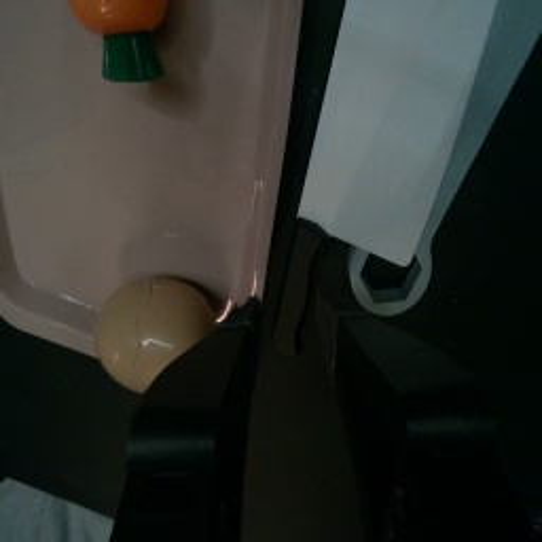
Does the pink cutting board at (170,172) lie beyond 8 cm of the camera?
Yes.

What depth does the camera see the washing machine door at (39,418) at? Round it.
I don't see the washing machine door anywhere in the frame.

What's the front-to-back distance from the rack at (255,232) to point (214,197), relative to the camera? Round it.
I'd need a view that shows the rack, and this one doesn't.

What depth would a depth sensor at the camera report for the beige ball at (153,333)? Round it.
14 cm.

